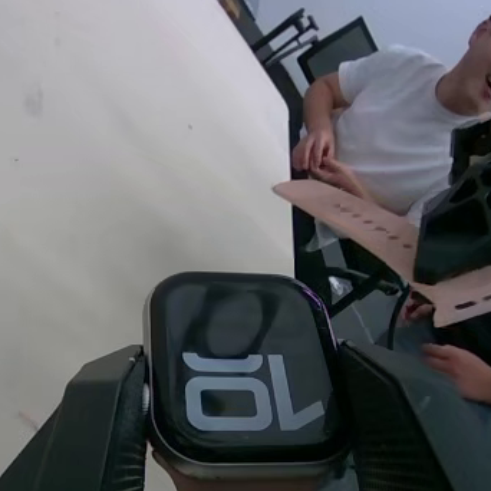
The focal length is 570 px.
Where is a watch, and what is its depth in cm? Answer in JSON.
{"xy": [249, 427], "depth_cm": 9.1}
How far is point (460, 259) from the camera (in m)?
0.131
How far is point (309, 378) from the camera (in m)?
0.098
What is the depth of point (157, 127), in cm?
30.7
